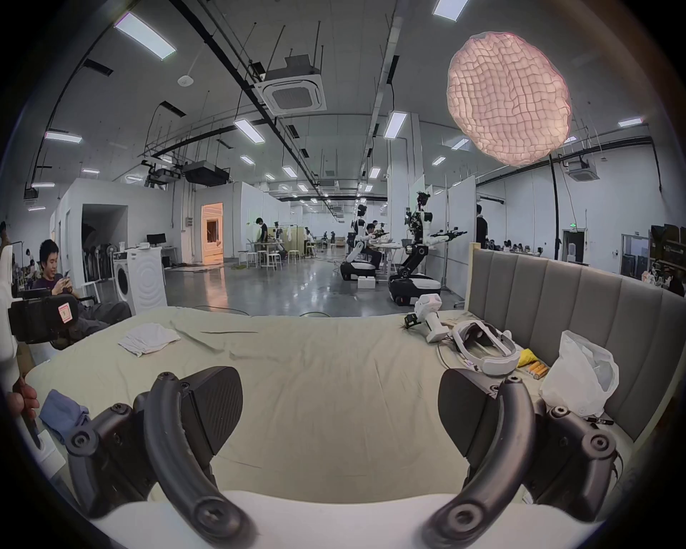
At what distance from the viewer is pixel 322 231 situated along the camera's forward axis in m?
6.742

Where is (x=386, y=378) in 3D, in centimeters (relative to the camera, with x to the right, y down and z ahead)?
(12.3, 29.7, 52.6)

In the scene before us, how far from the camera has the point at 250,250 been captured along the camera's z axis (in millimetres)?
6382

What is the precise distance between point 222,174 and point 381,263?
19.841ft

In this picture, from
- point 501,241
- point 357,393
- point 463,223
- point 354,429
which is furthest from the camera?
point 501,241

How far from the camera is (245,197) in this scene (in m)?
6.275

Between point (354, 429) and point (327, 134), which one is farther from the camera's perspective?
point (327, 134)

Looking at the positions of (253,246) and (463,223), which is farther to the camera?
(253,246)

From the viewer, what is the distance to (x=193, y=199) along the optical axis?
593.0 cm

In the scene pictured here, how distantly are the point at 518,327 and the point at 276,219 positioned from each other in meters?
7.198

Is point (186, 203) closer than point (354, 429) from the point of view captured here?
No

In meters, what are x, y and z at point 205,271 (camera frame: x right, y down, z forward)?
(-3.873, -0.088, 4.867)

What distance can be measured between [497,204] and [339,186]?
21.454 ft

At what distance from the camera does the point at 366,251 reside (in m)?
4.307

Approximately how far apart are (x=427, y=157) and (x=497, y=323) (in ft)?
22.900

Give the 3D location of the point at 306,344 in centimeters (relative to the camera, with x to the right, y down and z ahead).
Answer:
(-13.6, 26.0, 71.9)

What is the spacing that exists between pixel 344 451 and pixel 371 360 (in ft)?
1.125

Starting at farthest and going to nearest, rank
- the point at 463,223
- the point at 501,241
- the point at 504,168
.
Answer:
1. the point at 501,241
2. the point at 504,168
3. the point at 463,223

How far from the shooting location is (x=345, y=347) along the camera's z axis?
2.299ft

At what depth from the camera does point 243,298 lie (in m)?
2.834

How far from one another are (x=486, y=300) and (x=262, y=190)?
772.4 cm

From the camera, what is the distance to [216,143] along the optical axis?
502.0cm

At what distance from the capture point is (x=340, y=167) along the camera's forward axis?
692.7 cm
